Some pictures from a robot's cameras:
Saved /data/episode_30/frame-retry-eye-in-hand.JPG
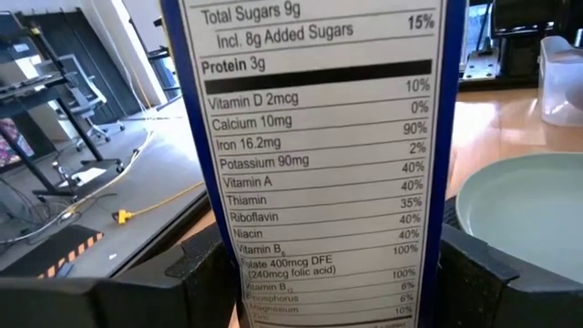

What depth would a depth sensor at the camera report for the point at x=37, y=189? 270 cm
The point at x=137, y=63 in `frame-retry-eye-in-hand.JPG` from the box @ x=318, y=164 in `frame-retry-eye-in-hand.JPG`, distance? 460 cm
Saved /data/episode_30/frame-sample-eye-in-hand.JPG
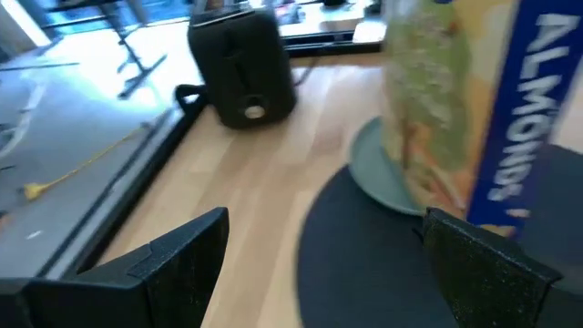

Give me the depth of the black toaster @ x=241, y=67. 42 cm
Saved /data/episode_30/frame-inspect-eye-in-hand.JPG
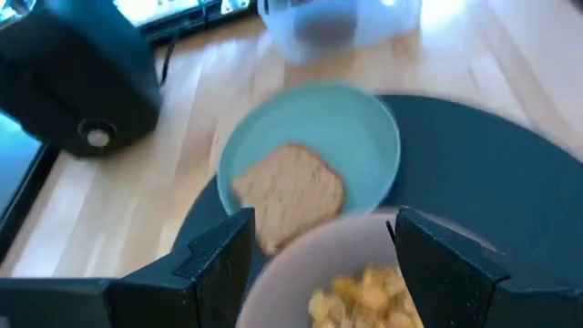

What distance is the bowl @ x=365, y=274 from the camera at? 21 cm
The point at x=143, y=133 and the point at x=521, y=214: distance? 43 cm
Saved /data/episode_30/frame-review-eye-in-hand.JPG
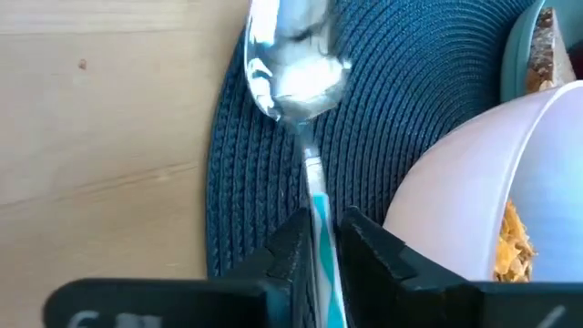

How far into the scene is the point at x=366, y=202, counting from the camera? 14 cm
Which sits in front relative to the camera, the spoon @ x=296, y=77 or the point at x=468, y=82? the spoon @ x=296, y=77
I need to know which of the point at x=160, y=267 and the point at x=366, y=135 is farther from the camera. the point at x=366, y=135
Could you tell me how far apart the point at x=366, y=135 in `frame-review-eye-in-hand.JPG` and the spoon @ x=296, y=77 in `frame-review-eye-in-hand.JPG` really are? 5 cm
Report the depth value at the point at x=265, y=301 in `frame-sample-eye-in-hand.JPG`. 30 cm
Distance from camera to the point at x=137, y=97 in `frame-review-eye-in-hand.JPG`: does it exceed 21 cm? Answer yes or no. no
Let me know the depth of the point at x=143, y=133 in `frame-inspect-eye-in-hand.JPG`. 41 cm
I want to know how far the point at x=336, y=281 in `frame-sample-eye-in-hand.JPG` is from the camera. 30 cm
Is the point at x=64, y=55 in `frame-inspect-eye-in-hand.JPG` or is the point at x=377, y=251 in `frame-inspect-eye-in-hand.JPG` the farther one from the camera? the point at x=64, y=55 in `frame-inspect-eye-in-hand.JPG`
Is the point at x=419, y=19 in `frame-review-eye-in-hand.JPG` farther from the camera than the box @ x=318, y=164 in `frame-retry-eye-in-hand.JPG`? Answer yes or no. yes
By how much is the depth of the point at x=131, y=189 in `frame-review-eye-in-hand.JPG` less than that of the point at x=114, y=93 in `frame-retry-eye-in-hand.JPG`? 386 cm
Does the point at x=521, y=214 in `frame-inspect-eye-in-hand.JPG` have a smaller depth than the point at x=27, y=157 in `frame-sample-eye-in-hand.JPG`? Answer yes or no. yes
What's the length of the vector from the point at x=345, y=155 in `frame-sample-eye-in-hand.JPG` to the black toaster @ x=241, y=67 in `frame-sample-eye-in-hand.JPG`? 19 cm
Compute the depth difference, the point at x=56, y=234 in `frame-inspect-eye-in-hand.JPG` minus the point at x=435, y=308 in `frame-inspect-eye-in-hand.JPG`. 29 cm
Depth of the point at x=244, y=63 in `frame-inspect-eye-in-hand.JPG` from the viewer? 44 cm
